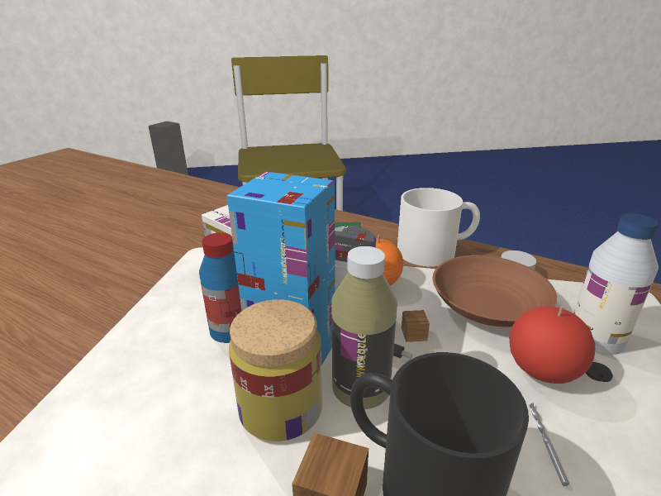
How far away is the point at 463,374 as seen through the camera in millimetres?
318

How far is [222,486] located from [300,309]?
0.480ft

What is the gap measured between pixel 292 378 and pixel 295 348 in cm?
2.5

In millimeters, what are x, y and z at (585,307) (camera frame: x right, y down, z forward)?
(266, 62, 453)

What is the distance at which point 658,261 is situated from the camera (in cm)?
200.5

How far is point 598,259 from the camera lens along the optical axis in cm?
43.0

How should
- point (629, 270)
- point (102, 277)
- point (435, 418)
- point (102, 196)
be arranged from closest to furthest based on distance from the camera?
point (435, 418) < point (629, 270) < point (102, 277) < point (102, 196)

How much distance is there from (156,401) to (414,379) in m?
0.244

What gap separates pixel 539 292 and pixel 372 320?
0.279m

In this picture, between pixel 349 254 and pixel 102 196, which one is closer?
pixel 349 254

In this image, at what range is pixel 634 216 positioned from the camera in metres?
0.419

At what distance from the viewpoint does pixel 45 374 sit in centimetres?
43.8

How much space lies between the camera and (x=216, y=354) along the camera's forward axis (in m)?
0.460

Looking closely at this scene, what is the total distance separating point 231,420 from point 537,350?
282 mm

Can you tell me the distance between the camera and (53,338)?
0.487 metres

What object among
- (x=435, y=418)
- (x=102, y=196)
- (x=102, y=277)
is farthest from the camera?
(x=102, y=196)

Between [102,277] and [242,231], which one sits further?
[102,277]

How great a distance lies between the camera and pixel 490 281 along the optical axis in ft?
1.851

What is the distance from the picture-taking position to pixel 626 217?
1.370 feet

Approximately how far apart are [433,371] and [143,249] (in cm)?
51.0

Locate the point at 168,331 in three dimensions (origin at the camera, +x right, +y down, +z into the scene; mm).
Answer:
(-183, 95, 493)

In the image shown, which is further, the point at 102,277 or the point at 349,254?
the point at 102,277

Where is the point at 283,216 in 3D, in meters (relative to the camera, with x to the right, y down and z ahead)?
(-0.037, -0.025, 0.344)
